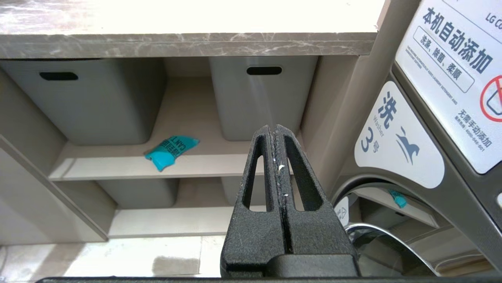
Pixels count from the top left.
the teal-blue wrapper at 178,144 max extent:
12.3 cm.
the teal-blue wrapper at 178,144 - width:
6.4 cm.
the teal-blue wrapper at 178,144 distance to camera:
74.0 cm.
distance the sticker at 448,57 to the teal-blue wrapper at 178,144:
64.7 cm.
